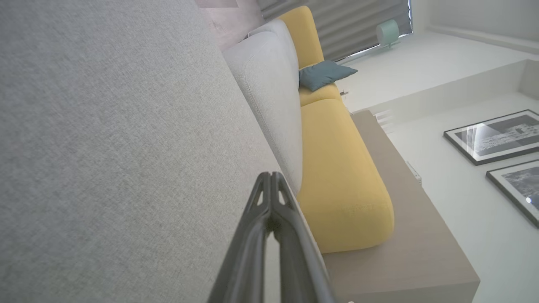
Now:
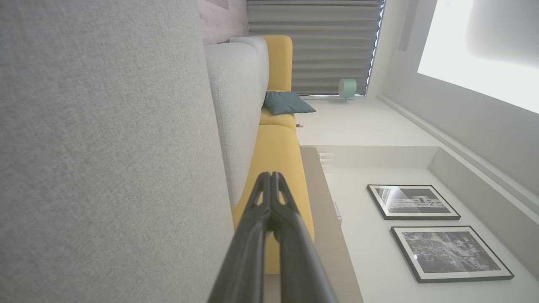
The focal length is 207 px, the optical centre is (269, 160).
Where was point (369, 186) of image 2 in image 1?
[446, 133]
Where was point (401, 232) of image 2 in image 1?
[501, 175]
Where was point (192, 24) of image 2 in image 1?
[200, 30]
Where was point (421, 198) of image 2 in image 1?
[518, 128]
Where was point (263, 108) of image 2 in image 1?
[300, 89]
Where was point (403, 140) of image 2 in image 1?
[475, 67]
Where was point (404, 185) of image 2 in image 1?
[491, 119]
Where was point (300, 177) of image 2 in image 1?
[359, 145]
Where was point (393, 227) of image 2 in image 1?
[489, 171]
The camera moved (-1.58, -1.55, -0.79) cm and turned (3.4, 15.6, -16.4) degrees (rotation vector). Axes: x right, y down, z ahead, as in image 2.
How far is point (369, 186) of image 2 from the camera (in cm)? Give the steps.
Same point in image 1: (446, 133)
Lens distortion: too large to triangulate
Depth ~ 195.2 cm
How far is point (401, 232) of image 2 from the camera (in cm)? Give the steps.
Same point in image 1: (501, 175)
Lens distortion: too large to triangulate
Depth ~ 148.8 cm
